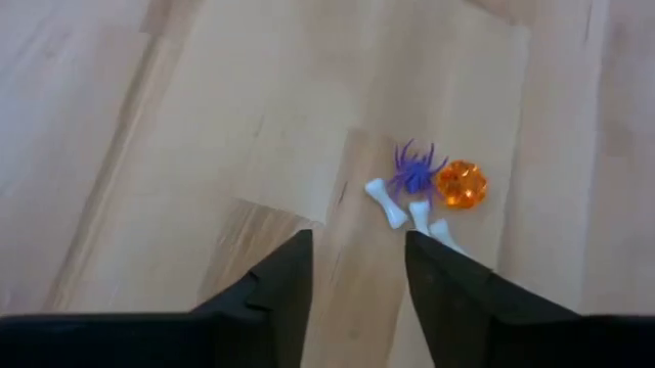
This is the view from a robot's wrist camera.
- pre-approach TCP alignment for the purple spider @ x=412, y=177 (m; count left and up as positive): (-0.030, 0.005)
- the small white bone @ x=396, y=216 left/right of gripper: right
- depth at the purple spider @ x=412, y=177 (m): 0.161
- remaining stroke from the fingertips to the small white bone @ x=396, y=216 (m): 0.046
